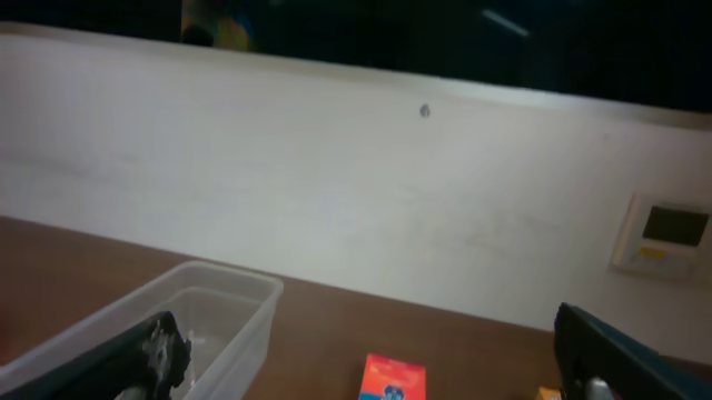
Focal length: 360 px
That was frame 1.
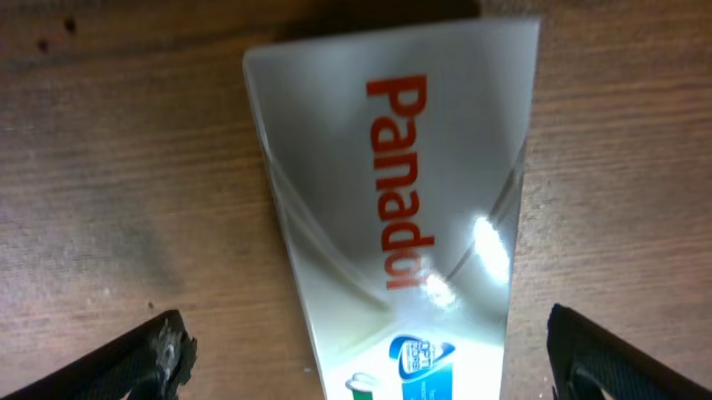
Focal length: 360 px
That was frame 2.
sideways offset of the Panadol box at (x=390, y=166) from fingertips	right: 0.007 meters
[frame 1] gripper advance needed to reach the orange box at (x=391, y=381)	0.196 meters
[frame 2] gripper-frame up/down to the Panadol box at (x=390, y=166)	up: 0.047 meters
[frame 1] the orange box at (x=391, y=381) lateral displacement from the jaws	right: 0.041 meters
